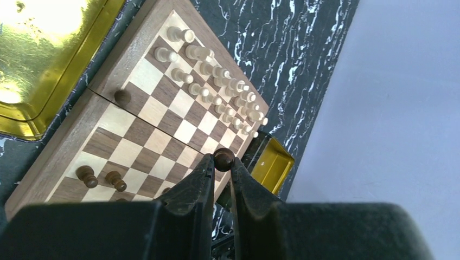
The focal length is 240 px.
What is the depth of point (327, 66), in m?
0.654
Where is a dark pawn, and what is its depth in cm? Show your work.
Position in the image: (224, 155)
Edges: (213, 160), (234, 160)
Span in the image = 234 - 213 = 21 px
Real span ≈ 1.1 cm
Depth = focal length × real span / span in the image = 240 × 1.1 / 21 = 12.6 cm
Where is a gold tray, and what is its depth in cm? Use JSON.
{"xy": [53, 30], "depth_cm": 20.2}
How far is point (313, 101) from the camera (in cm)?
66.6
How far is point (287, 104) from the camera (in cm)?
56.1
